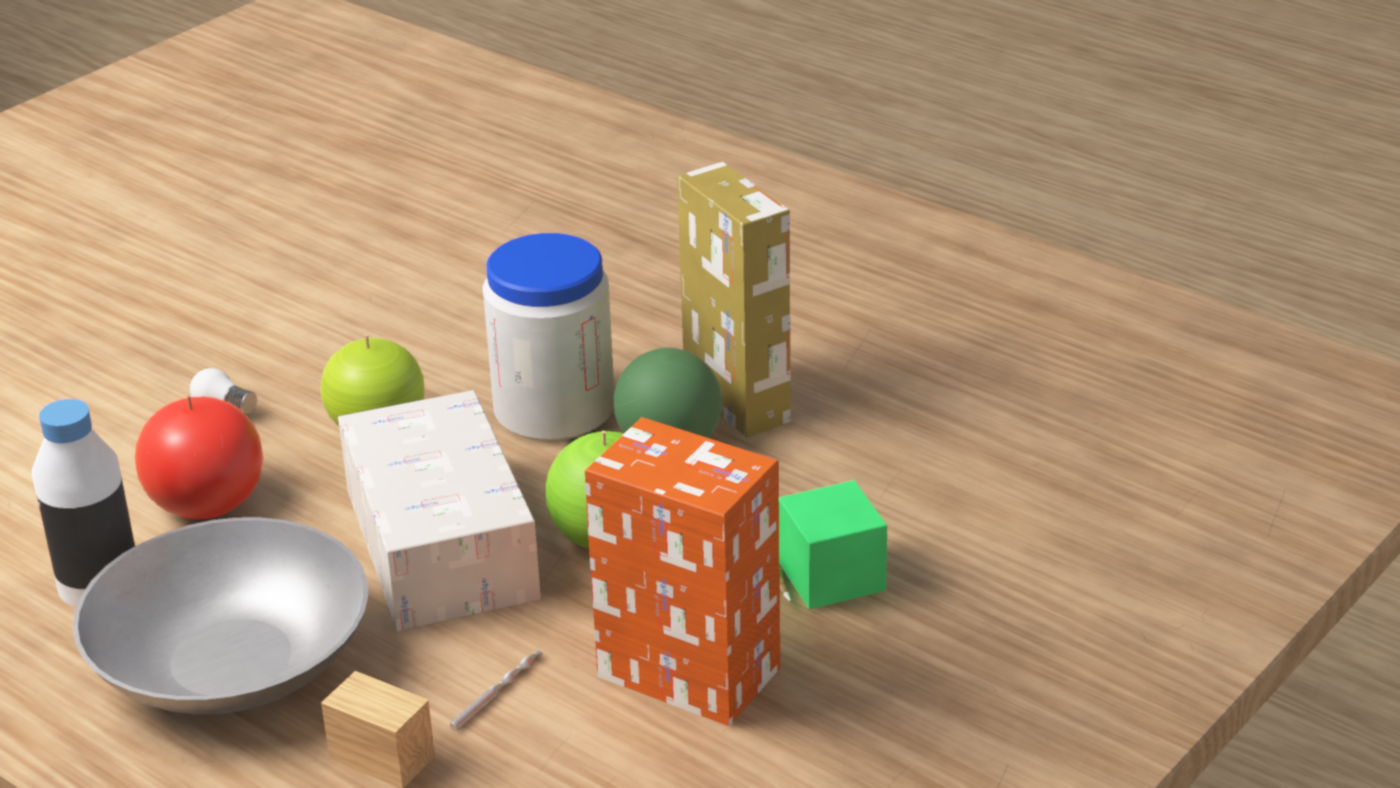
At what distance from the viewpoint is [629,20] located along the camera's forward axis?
3885 mm

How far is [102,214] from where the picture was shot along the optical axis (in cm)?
192.0

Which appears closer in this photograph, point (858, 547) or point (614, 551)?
point (614, 551)

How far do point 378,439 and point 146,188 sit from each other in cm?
54.3

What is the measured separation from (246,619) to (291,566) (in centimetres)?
4.3

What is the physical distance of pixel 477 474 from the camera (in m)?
1.485

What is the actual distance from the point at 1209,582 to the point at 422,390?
0.550m

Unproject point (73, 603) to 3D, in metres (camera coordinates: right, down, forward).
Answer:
(-0.398, 0.133, 1.482)

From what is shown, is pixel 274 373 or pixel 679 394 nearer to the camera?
pixel 679 394

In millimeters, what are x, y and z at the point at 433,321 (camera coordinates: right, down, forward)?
(-202, -55, 1765)

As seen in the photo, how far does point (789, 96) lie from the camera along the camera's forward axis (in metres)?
3.630

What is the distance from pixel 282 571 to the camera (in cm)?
147.6

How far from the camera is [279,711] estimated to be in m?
1.393

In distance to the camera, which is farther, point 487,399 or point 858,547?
point 487,399

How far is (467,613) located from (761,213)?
0.327m

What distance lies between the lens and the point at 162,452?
1.514m

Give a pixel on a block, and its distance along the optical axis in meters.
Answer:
(378, 729), 1.317 meters

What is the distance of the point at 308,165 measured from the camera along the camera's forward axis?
1984 mm
